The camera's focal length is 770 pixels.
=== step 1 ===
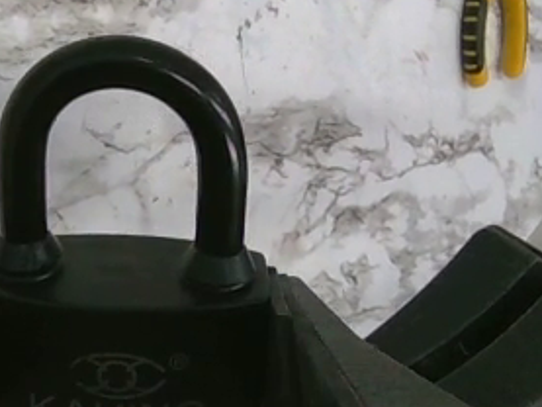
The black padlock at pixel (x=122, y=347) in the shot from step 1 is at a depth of 12.2 cm.
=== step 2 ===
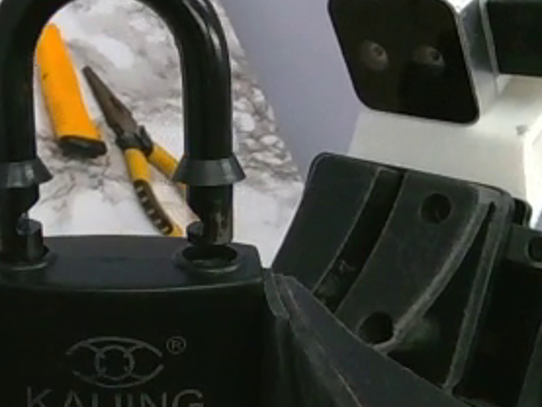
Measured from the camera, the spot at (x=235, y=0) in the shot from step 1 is 37.4 cm away.
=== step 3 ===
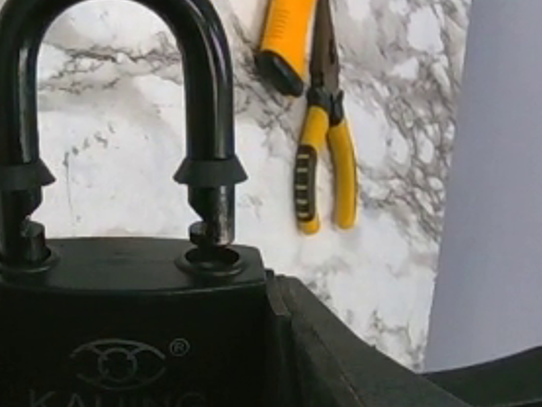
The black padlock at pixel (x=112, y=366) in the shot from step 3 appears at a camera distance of 12.8 cm.
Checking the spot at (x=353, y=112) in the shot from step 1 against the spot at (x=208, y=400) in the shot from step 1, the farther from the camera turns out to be the spot at (x=353, y=112) in the shot from step 1.
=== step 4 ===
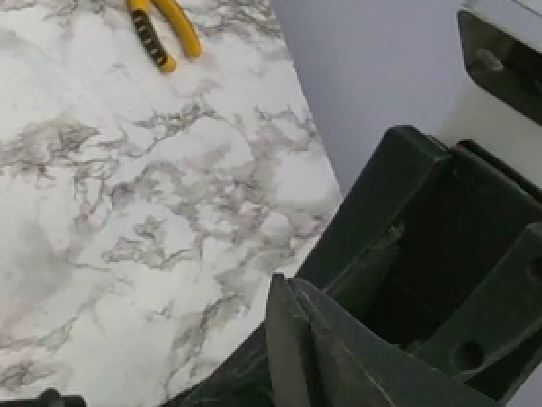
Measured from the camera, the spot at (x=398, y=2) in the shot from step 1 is 45.9 cm away.
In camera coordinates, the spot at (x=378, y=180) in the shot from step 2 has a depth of 20.4 cm.
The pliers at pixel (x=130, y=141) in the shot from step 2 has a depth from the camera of 62.3 cm.
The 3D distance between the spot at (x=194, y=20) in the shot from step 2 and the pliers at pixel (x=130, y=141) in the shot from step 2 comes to 50.9 cm.
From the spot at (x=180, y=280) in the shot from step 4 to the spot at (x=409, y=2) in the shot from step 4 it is 36.4 cm.
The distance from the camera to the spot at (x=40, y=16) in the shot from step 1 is 30.3 cm.
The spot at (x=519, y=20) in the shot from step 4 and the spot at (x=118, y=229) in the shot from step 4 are 39.4 cm apart.
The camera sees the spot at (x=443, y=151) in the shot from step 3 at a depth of 68.5 cm.
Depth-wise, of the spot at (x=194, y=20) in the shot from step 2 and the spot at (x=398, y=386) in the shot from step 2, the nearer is the spot at (x=398, y=386) in the shot from step 2.
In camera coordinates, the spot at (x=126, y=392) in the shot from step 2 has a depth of 12.5 cm.
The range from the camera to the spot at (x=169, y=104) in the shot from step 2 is 69.3 cm.
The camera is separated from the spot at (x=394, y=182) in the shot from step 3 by 62.3 cm.
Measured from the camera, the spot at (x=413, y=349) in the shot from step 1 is 18.8 cm away.
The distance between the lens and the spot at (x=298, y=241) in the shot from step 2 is 20.8 cm.
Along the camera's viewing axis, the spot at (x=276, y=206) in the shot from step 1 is 42.2 cm out.
